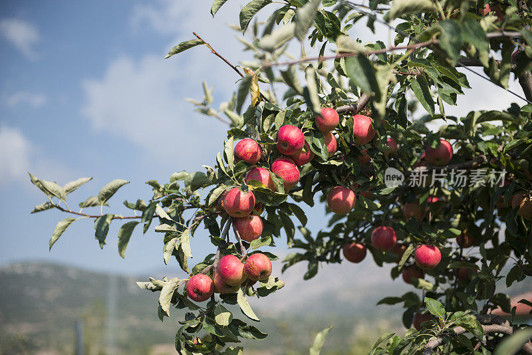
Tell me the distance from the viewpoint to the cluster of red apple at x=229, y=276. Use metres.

1.21 meters

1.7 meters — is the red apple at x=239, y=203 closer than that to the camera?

Yes

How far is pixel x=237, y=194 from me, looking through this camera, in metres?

1.23 meters

